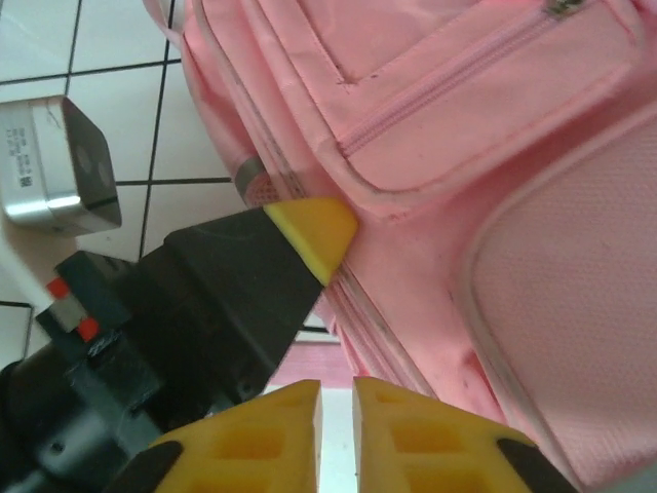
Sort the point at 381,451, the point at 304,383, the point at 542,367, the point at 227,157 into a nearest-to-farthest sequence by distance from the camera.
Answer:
the point at 381,451 < the point at 304,383 < the point at 542,367 < the point at 227,157

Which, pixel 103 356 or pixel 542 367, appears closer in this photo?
pixel 103 356

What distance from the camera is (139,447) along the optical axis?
10.6cm

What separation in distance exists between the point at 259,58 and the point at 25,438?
16.5 cm

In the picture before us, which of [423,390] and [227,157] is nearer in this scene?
[423,390]

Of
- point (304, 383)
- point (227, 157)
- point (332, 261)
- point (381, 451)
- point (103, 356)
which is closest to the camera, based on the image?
point (381, 451)

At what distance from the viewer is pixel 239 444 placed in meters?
0.071

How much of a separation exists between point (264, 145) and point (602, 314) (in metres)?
0.139

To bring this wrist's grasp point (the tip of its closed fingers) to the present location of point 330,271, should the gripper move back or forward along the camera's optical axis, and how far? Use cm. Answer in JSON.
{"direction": "forward", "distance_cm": 5.5}

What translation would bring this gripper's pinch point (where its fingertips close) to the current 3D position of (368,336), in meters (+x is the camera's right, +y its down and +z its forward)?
(0.014, -0.001, 0.066)

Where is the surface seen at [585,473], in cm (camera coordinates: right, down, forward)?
(7.6, 6.6, 11.8)

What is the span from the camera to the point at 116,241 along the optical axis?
31.0 cm

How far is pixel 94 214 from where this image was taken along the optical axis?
5.63 inches

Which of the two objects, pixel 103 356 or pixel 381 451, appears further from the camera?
pixel 103 356

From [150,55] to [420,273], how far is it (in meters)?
0.302

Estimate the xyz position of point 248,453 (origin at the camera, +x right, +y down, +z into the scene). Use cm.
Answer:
(-1.4, 3.6, 7.2)

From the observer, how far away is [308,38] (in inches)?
6.59

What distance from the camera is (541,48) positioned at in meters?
0.135

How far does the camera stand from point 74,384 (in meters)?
0.107

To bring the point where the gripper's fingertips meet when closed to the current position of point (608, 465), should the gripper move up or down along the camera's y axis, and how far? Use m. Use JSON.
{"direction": "down", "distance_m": 0.028}

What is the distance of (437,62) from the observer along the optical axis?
5.76 inches

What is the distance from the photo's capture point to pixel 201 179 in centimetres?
29.7

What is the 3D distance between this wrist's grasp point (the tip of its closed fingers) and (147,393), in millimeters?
52

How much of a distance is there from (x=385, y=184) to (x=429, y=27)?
0.063 meters

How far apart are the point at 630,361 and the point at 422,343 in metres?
0.063

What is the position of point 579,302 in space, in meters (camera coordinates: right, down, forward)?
(0.079, 0.016, 0.127)

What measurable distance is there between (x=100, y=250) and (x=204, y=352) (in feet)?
0.761
